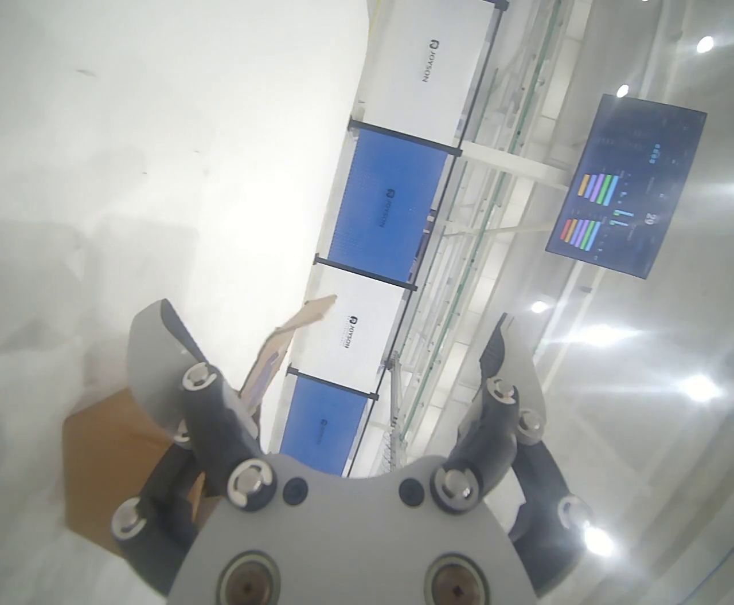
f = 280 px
Can you tell how far the surface at 211,359 is from the camera? 0.272 m from the camera.
Estimate the distance between the camera and the surface at 467,146. I'd say 2.946 m.
I need to know which of the surface at 514,565 and the carton at pixel 106,452 is farther from the camera. The farther one is the carton at pixel 106,452.
Work out how far the surface at 167,110 is from the camera's viewpoint. I'd say 0.137 m.
How much more depth does the surface at 360,361 have than the surface at 120,368? About 3.112 m further away.
Tell me how far into the scene the surface at 227,362 sits, measured from the camera. 0.313 m from the camera.
